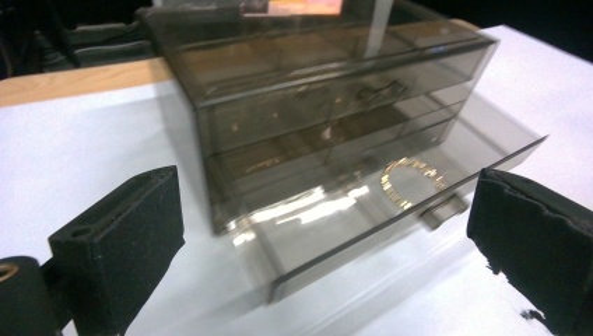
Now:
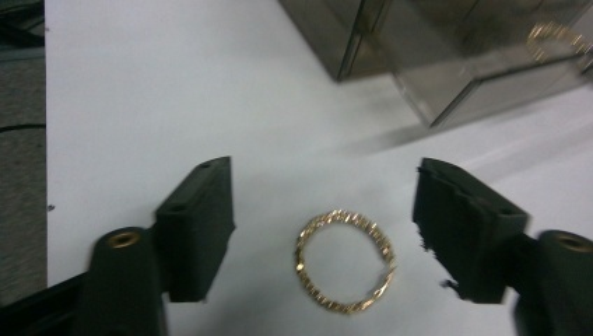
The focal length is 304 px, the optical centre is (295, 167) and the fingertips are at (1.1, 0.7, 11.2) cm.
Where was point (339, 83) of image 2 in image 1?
[218, 235]
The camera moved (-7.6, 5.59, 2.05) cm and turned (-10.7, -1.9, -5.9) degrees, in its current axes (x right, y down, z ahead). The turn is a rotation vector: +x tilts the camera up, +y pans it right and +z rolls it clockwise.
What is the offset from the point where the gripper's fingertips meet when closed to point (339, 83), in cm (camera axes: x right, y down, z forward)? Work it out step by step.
In image 1: (218, 235)
Lens distortion: small
Corrected for the turn = (218, 235) rotated by (10.7, 1.9, 5.9) degrees = (227, 169)
Shift in x = 227 - 339 = -112 px
Pixels from centre = 227 - 295 = -68 px
Depth = (focal length * move right - pixels from centre * move ahead) / shift = (304 * (-7.6) - (-68) * 2.05) / (-112) = (-2310.4 - (-139.4)) / (-112) = -2171 / (-112) = 19.4 cm
Right of the camera = (x - centre x) * depth / focal length = (339 - 295) * 19.4 / 304 = 2.8 cm
Down from the camera = (y - centre y) * depth / focal length = (83 - 167) * 19.4 / 304 = -5.4 cm
From the fingertips = (right, down, depth) - fingertips = (2.8, -5.4, 19.4) - (1.1, 0.7, 11.2) = (1.7, -6.1, 8.2) cm
Between the fingers? no
